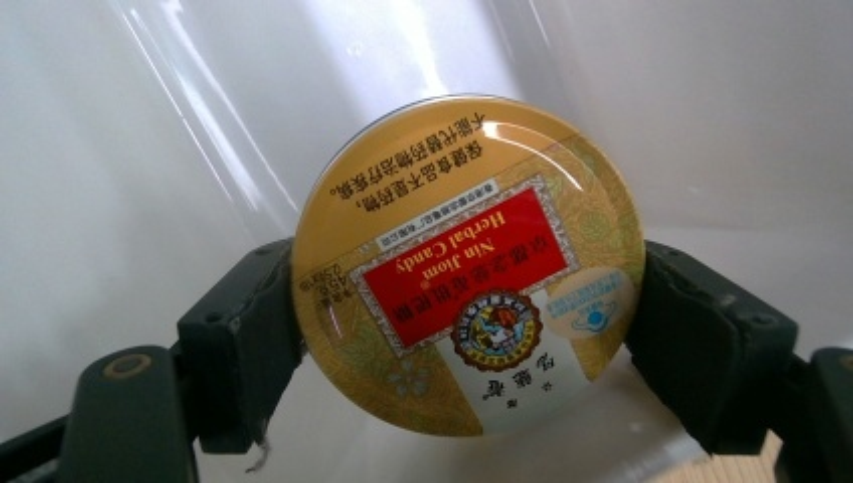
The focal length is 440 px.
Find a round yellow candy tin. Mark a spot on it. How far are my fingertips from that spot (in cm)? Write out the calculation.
Where the fingertips would meet: pixel (460, 266), depth ~ 11.2 cm
Round yellow candy tin: pixel (469, 252), depth ~ 7.4 cm
Ahead = object depth - fingertip depth = 7.4 - 11.2 = -3.8 cm
Right of the fingertips ~ -0.1 cm
Down from the fingertips ~ -0.5 cm
Straight-line distance = sqrt(ahead**2 + right**2 + down**2) = sqrt((-3.8)**2 + (-0.1)**2 + (-0.5)**2) = 3.8 cm
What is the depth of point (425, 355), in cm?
7.7
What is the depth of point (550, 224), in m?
0.074
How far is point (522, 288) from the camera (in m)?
0.076
